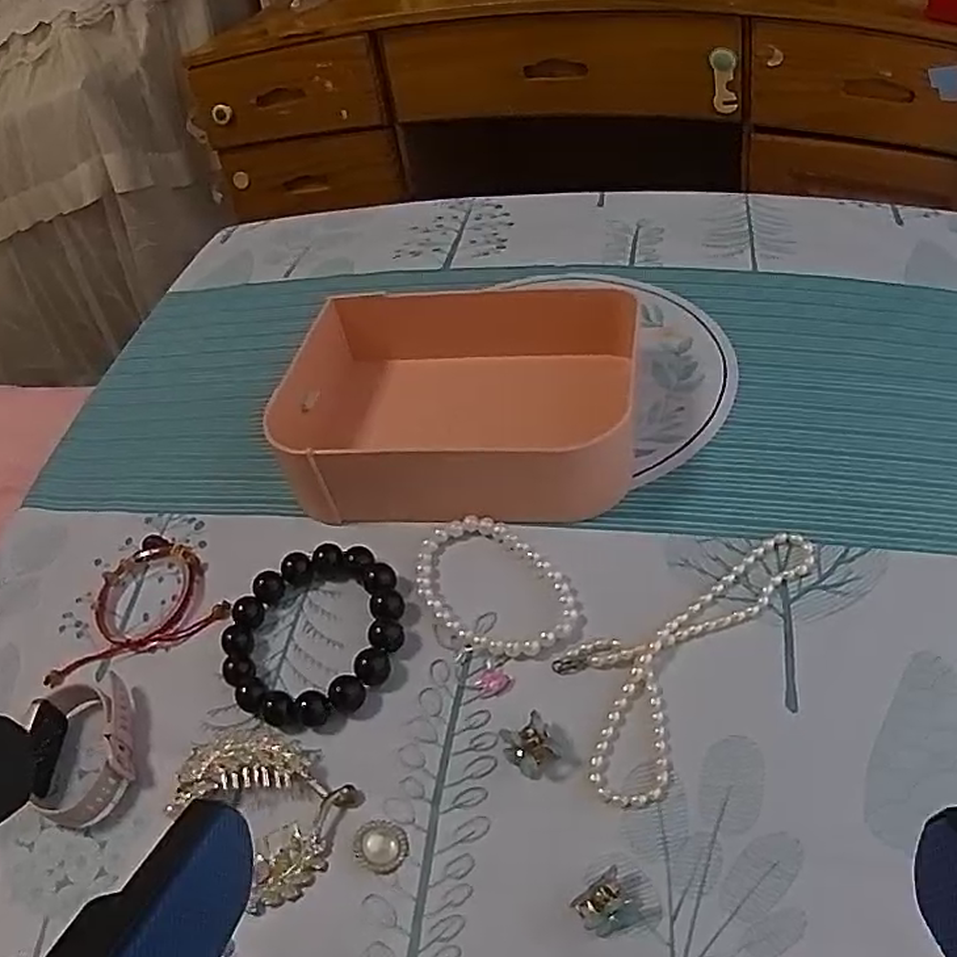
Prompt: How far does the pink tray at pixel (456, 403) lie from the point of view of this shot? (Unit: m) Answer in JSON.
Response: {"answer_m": 0.428}

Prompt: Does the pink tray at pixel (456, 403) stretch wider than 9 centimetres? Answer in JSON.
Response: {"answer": true}

